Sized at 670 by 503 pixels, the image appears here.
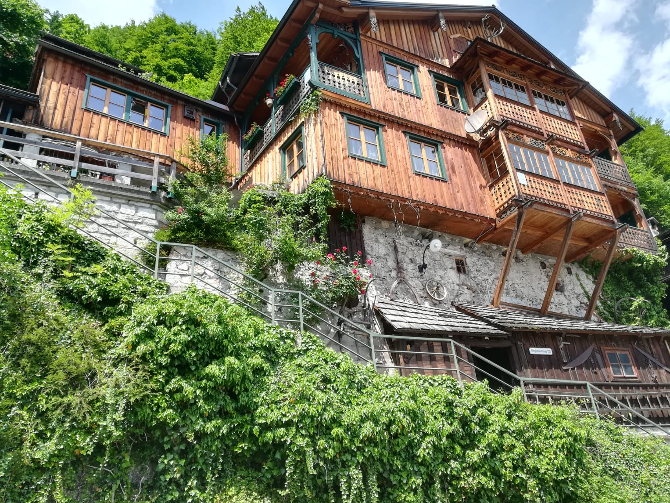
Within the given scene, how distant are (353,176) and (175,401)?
324 inches

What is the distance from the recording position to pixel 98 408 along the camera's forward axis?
583 cm

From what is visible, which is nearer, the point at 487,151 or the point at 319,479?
the point at 319,479

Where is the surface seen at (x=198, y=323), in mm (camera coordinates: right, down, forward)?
(-2084, 1089, 6997)

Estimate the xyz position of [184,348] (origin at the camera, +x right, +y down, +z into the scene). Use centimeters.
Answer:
(-218, 140, 664)

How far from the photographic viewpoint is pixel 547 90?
62.3 feet

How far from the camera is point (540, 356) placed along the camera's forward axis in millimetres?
12347

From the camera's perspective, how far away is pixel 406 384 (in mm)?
7867

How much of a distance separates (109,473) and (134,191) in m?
7.26

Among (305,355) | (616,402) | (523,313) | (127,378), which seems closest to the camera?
(127,378)

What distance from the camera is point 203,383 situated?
649 centimetres

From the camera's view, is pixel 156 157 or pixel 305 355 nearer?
pixel 305 355

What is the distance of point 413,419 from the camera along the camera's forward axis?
24.3 feet

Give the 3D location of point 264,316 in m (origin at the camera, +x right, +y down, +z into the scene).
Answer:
(-1.49, 1.37, 9.76)

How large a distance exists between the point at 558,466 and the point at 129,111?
15859mm

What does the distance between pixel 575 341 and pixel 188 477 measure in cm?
1133

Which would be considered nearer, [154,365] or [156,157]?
[154,365]

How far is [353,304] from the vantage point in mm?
11566

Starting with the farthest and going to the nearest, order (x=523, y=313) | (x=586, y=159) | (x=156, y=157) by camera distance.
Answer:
(x=586, y=159)
(x=523, y=313)
(x=156, y=157)

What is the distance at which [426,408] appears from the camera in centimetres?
759

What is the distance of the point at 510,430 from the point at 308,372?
3696 mm

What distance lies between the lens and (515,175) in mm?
14498

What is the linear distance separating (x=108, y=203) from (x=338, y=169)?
19.1 ft
